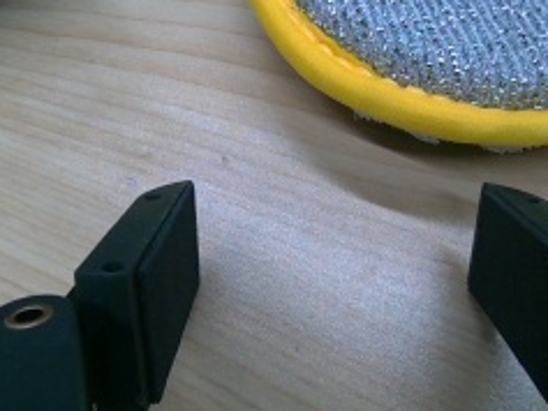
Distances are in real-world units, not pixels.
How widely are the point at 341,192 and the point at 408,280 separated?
2.6cm

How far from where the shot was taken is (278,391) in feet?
0.326

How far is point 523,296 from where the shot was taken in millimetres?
77

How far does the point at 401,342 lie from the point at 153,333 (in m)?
0.055

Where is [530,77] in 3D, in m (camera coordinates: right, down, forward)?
(0.051, -0.025, 0.097)

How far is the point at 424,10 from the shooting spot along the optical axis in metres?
0.106

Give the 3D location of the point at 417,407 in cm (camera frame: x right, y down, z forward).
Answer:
(2.8, 3.9, 9.7)

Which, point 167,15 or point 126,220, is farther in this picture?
point 167,15

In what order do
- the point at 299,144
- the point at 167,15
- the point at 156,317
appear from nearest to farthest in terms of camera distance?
the point at 156,317, the point at 299,144, the point at 167,15

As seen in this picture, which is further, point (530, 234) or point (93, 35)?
point (93, 35)

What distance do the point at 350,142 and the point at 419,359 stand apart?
0.054 meters

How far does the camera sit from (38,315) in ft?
0.210

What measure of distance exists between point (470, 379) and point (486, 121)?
0.052m

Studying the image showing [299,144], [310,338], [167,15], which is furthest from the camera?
[167,15]

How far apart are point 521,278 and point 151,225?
5.8 cm

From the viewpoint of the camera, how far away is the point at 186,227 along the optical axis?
0.287 ft

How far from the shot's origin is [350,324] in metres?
0.105

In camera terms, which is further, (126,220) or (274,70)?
(274,70)

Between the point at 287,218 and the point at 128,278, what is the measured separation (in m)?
0.057

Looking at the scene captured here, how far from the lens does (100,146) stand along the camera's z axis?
0.127 m

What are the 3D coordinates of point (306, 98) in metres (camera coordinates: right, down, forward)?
(0.009, -0.028, 0.132)

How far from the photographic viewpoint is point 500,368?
0.100 metres

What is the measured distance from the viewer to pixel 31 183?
0.403ft
